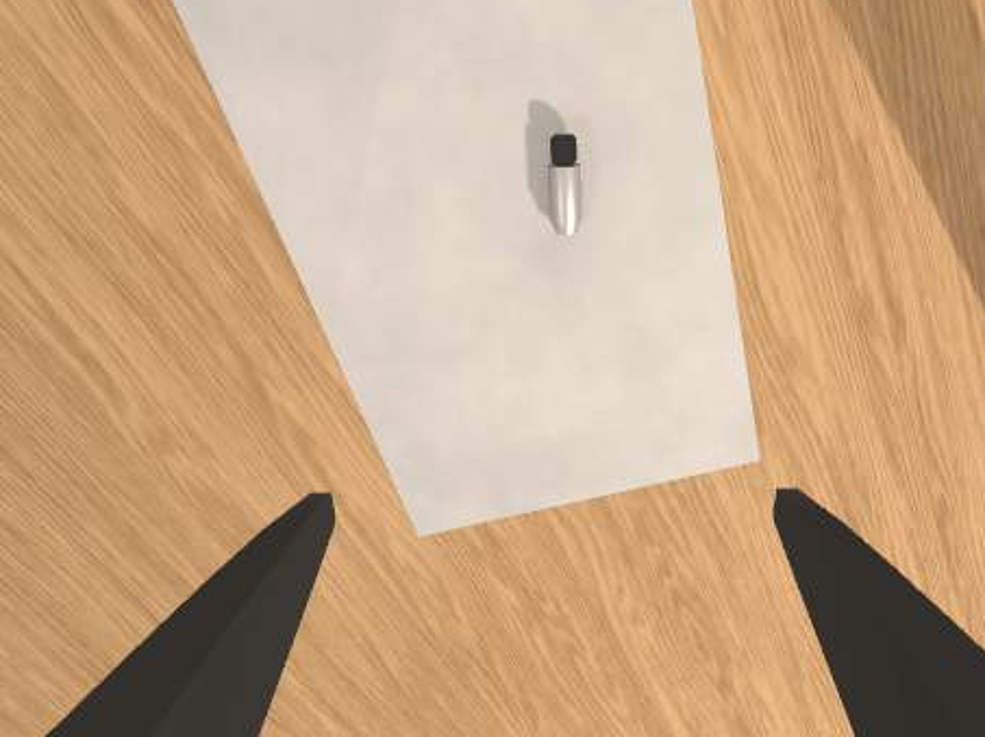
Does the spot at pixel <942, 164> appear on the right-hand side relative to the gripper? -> yes
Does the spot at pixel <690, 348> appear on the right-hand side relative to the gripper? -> yes
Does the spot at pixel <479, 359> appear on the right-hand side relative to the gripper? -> no
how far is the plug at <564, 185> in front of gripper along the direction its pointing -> 18.7cm.
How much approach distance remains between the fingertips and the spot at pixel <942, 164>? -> Roughly 20.6cm ahead of the tips.
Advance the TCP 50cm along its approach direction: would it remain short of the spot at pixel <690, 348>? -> no
